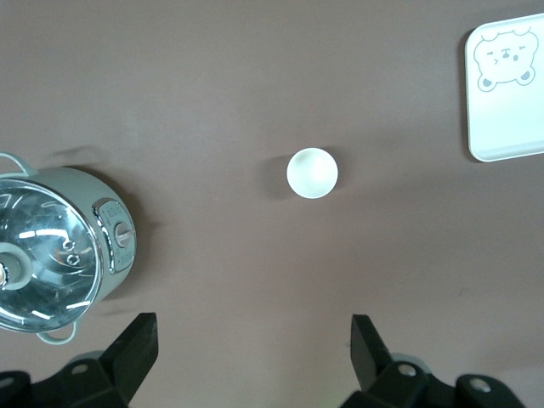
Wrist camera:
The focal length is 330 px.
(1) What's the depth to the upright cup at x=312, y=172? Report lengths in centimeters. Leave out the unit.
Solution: 52.2
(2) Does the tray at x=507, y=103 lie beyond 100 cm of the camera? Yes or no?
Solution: No.
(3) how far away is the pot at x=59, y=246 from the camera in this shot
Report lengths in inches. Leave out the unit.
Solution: 21.0
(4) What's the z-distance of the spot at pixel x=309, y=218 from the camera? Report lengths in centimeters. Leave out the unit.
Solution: 60.3
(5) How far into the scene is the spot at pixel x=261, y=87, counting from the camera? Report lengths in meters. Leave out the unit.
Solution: 0.556
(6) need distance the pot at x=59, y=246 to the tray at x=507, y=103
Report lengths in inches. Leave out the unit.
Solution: 30.9
